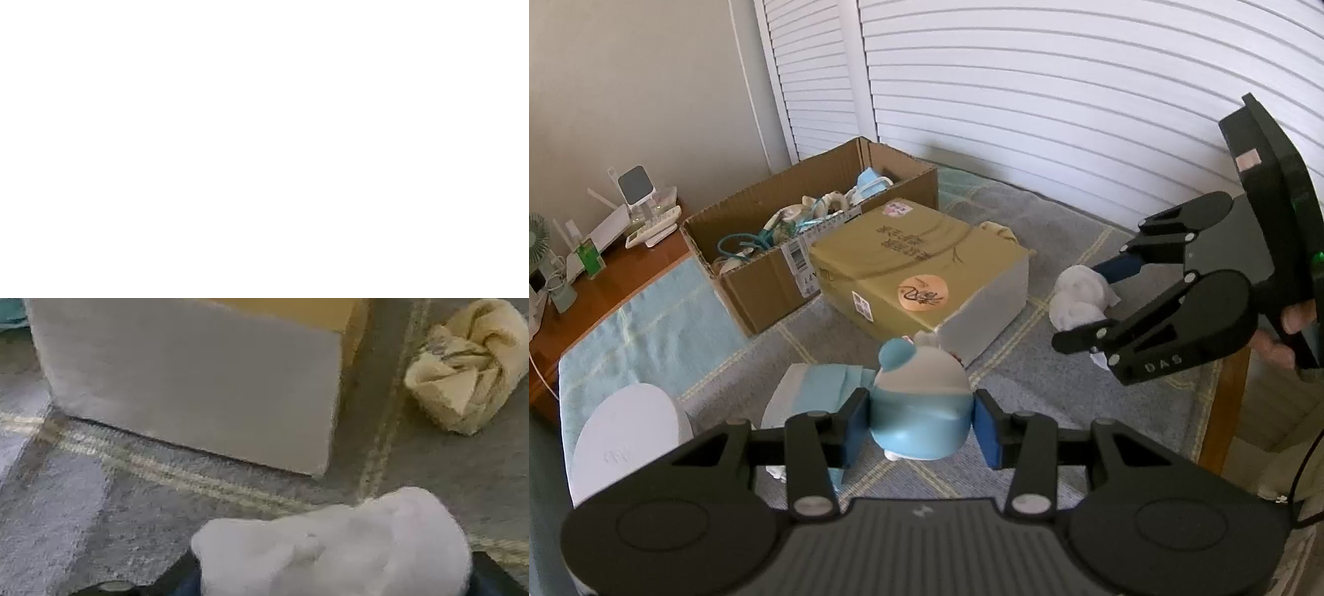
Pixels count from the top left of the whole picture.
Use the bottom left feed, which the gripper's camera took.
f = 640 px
> Which lies at the greater depth: the knotted yellow cloth located at (472, 365) or the crumpled white cloth located at (348, 578)?
The knotted yellow cloth.
> For my lab report, what is the width of the knotted yellow cloth located at (472, 365)?
0.034 meters.
